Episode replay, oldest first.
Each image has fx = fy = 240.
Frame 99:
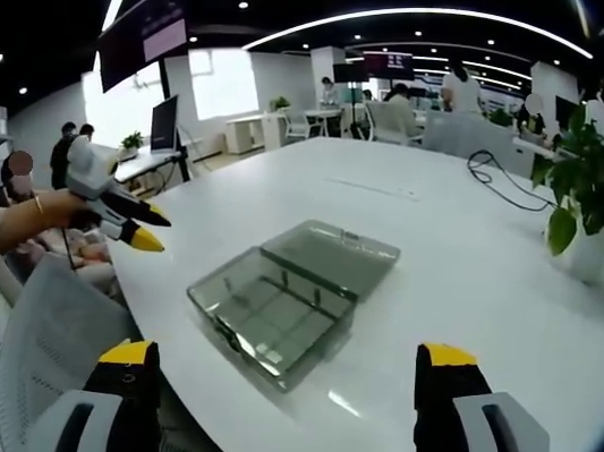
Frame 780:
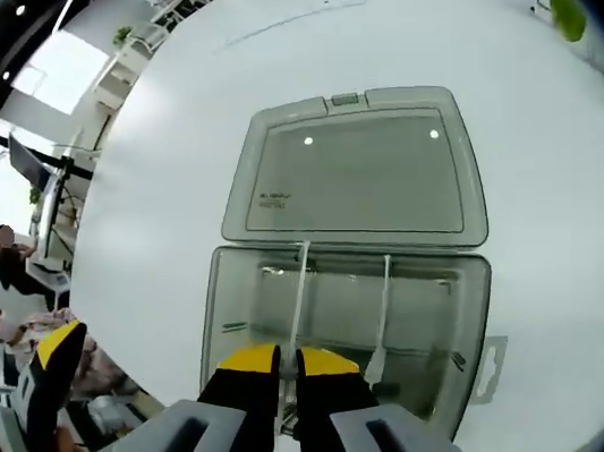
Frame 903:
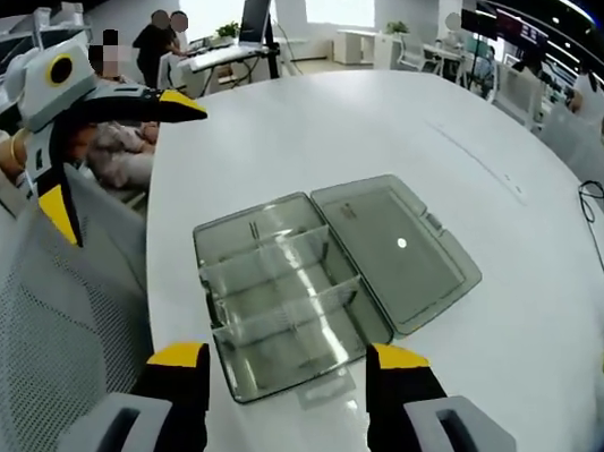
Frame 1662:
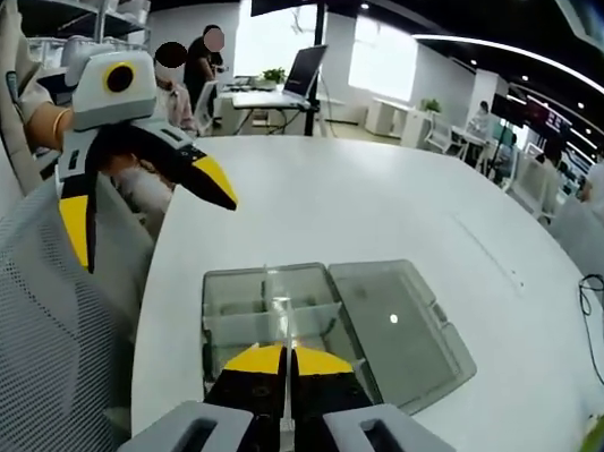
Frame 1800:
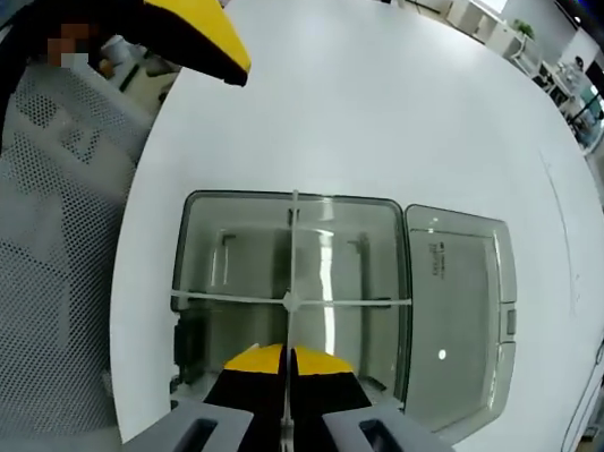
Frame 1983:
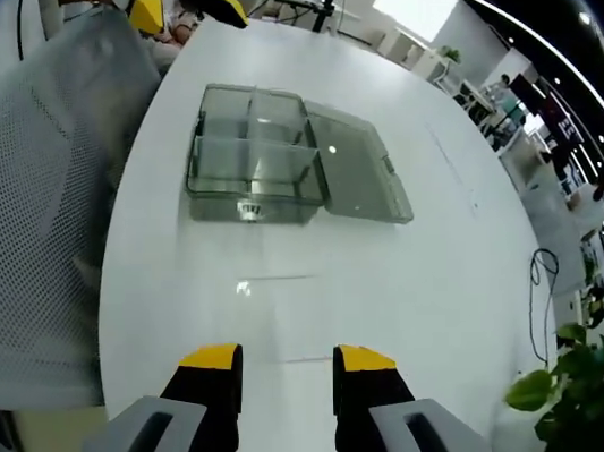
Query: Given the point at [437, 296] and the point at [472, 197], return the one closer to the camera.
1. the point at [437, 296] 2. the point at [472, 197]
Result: 1
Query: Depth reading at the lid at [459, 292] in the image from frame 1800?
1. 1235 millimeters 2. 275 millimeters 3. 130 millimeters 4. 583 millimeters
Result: 3
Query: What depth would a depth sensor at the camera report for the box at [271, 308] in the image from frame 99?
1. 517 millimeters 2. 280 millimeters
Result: 2
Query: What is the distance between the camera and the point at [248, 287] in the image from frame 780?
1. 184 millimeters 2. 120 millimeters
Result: 1
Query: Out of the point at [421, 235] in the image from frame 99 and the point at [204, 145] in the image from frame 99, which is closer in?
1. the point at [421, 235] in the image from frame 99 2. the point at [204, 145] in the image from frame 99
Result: 1
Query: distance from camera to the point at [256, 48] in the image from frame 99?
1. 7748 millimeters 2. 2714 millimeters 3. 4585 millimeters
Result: 3
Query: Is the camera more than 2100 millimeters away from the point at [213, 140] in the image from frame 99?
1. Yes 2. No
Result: 1
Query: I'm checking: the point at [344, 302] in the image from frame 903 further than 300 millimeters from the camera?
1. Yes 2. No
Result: 2
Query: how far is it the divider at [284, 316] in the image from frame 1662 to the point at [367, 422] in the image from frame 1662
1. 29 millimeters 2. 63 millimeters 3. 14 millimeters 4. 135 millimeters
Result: 4
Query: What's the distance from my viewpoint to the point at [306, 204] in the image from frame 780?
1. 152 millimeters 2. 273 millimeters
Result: 1
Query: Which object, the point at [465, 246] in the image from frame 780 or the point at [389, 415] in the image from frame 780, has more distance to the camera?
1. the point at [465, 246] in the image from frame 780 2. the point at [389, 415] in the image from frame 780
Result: 1
